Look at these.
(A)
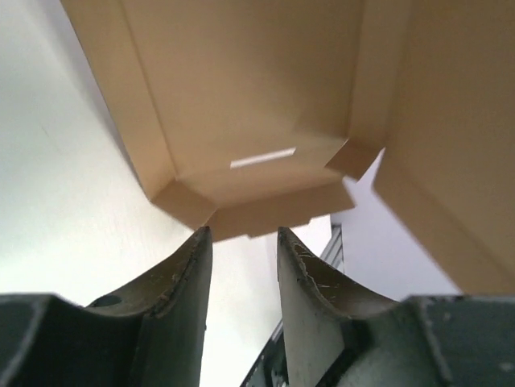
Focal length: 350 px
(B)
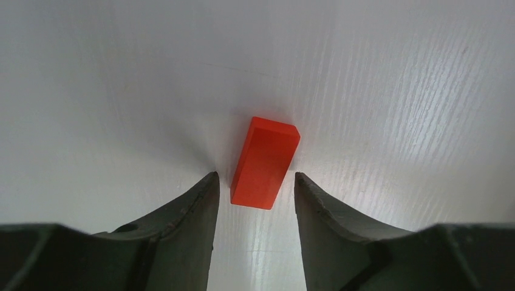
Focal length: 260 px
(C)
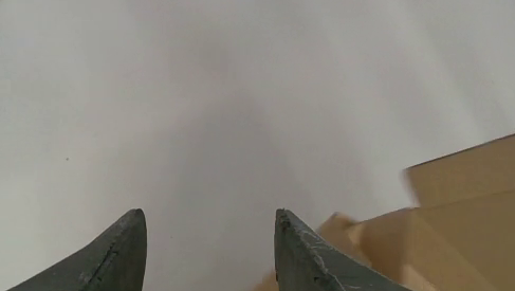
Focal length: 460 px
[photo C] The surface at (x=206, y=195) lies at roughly 0.318 m from the camera.
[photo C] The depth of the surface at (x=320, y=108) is 0.403 m.
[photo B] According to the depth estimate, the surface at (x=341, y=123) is 0.142 m from the camera.
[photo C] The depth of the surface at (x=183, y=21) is 0.355 m.
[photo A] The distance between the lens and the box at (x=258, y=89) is 0.223 m.
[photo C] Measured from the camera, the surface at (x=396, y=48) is 0.487 m away.
